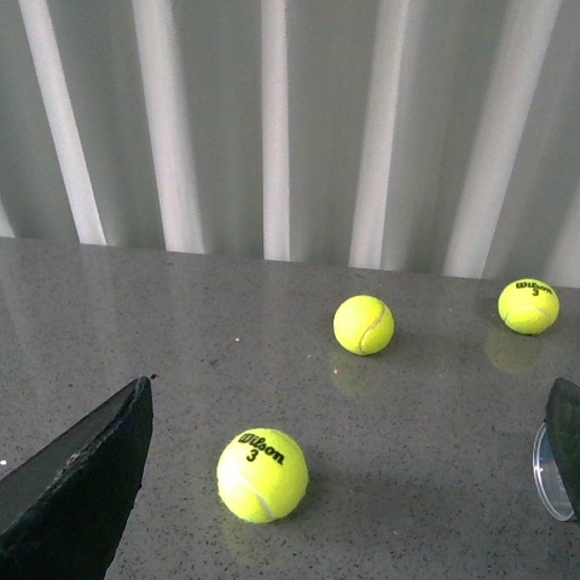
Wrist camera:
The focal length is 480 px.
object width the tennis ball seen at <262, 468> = 66 millimetres
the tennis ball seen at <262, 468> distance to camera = 342 millimetres
